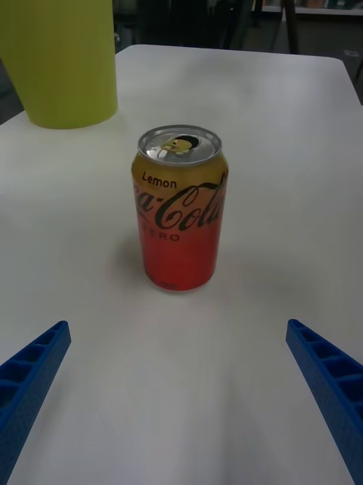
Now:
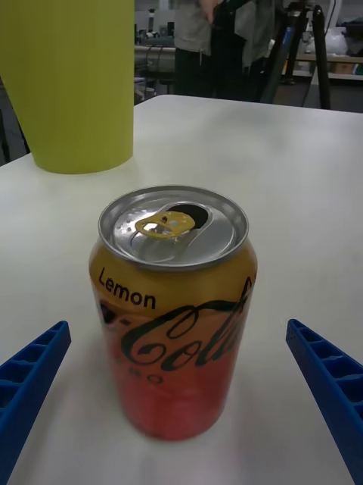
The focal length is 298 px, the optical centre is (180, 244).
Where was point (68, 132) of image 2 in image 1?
[61, 90]
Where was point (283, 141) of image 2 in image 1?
[251, 87]
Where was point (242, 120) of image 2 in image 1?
[213, 68]
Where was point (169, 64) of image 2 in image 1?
[130, 4]
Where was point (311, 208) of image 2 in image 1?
[273, 145]
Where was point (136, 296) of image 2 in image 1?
[165, 182]
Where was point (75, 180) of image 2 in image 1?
[72, 134]
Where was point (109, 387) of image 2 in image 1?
[137, 270]
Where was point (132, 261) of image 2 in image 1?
[162, 162]
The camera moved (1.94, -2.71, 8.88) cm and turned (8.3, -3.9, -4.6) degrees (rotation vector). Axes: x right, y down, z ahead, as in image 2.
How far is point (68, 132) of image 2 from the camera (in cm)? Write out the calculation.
Match in image 1: (61, 90)
Lens distortion: small
Corrected for the turn = (61, 90) rotated by (-8.3, 3.9, 4.6) degrees = (100, 137)
Parallax in x = 100 - 68 = 32 px
Pixels from centre = 100 - 180 = -80 px
Depth = (focal length * move right - pixels from centre * move ahead) / parallax = (298 * 1.94 - (-80) * 8.88) / 32 = (578.12 - (-710.4)) / 32 = 1288.52 / 32 = 40.3 cm
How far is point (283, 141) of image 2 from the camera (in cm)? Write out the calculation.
Match in image 1: (251, 87)
Lens distortion: small
Corrected for the turn = (251, 87) rotated by (-8.3, 3.9, 4.6) degrees = (278, 143)
Parallax in x = 278 - 283 = -5 px, too small to triangulate
Depth by eye: about 56.9 cm
